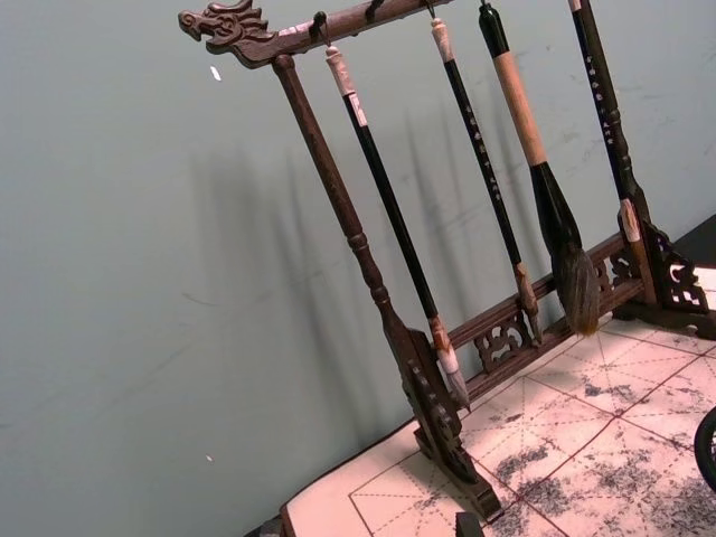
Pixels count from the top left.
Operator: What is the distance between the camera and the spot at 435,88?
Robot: roughly 39.3 centimeters
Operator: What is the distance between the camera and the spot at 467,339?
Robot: roughly 30.0 centimeters
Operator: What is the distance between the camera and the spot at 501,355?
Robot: roughly 30.6 centimeters
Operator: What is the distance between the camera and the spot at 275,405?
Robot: roughly 37.3 centimeters
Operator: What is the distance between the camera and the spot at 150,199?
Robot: roughly 32.8 centimeters
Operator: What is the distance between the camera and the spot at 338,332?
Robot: roughly 38.6 centimeters
